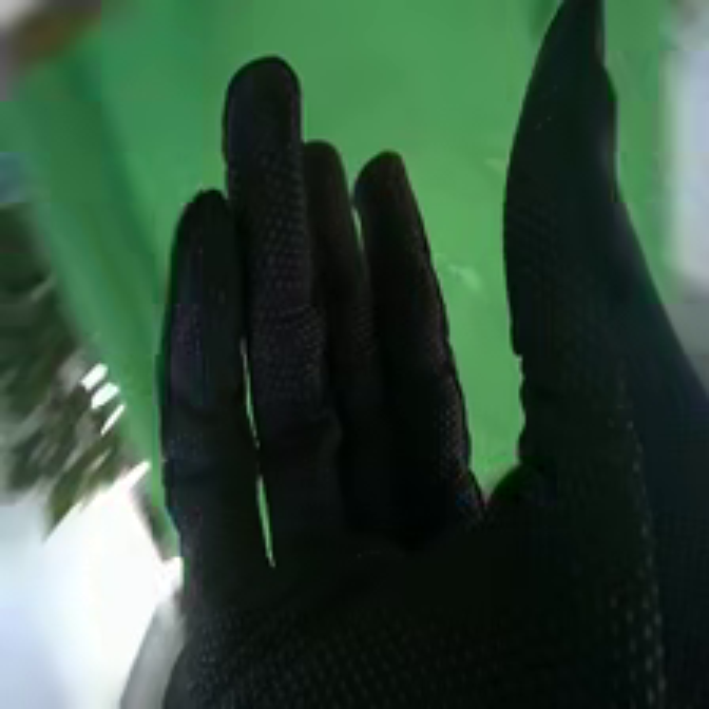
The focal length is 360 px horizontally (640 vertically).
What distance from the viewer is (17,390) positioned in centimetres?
214.8

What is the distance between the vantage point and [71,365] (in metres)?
2.288

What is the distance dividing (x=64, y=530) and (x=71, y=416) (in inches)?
16.71

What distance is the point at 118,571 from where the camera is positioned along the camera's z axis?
2.534m

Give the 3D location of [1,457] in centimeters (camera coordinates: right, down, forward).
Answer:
(-212.7, 35.4, 212.2)

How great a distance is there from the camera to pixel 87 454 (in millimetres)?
2350

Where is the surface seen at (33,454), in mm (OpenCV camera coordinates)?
(-2010, 356, 2194)

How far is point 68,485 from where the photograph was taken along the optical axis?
2.293 meters

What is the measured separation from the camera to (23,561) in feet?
7.189

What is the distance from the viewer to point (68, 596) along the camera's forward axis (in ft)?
7.623

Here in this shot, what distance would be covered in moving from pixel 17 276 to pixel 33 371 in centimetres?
33.0

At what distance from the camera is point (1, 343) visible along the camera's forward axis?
6.920 ft

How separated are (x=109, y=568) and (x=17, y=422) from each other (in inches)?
30.30

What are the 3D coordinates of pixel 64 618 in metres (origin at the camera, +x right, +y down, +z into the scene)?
(-1.914, 0.981, 2.316)

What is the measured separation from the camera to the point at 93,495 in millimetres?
2367
